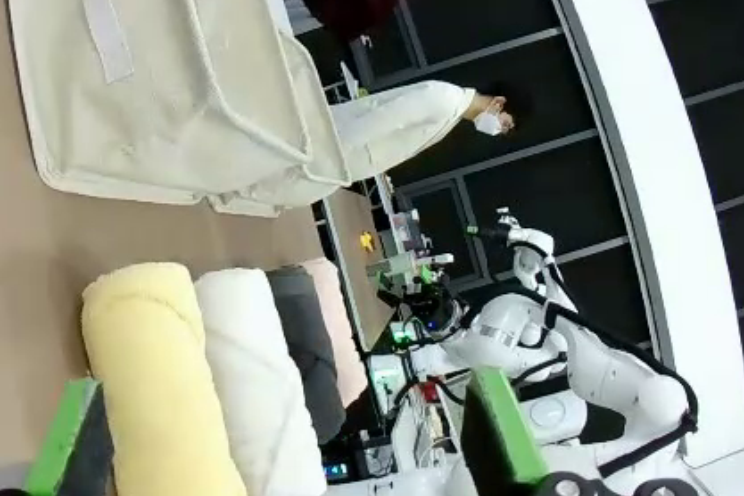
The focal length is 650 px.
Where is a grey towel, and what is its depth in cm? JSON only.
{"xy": [291, 284], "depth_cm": 72.4}
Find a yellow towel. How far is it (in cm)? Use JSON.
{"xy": [181, 489], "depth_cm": 36.7}
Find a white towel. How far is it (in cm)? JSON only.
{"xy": [272, 436], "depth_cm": 52.9}
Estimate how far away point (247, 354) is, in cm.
53.5
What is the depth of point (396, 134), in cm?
224.6
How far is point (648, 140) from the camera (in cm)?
365.9
